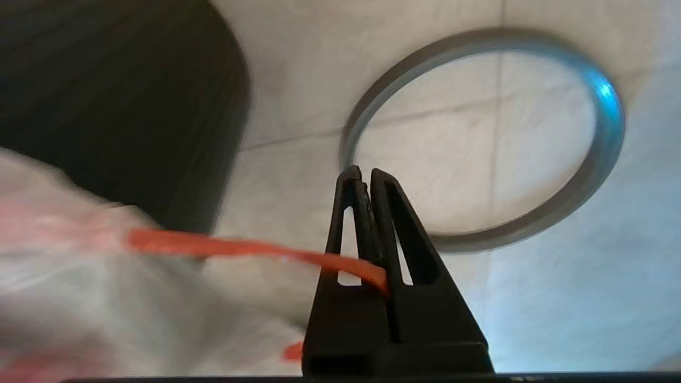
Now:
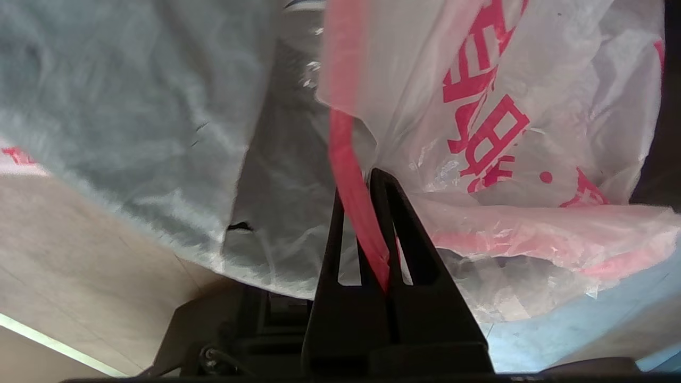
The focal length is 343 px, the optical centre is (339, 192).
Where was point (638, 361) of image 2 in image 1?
out of view
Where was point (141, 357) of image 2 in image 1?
out of view
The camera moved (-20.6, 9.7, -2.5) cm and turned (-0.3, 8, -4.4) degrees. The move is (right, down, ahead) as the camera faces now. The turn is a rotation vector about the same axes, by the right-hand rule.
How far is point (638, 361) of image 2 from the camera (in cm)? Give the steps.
Same point in image 1: out of view, so can't triangulate
Depth by eye: about 94.1 cm
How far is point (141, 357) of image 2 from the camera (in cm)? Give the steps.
Same point in image 1: out of view, so can't triangulate
Depth by eye: about 89.0 cm
